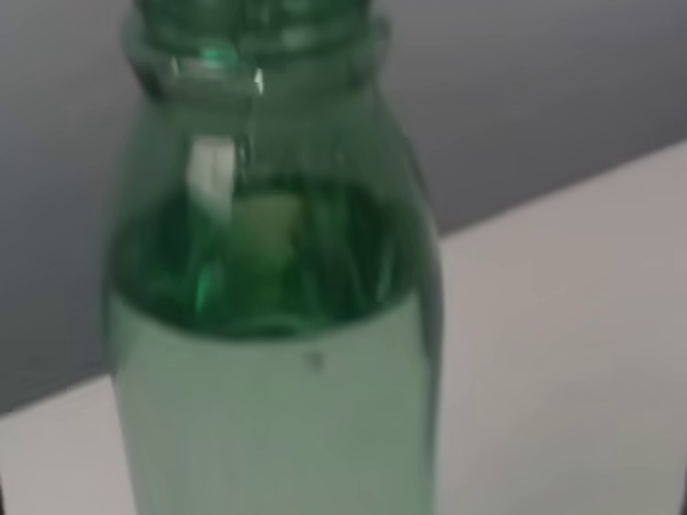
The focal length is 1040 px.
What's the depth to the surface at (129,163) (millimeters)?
468mm
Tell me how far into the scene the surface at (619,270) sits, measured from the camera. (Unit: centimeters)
42.9cm
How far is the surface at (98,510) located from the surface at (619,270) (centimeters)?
23.1cm
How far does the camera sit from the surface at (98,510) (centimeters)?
30.7cm
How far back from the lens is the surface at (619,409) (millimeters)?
356mm
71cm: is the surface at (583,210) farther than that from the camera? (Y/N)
N
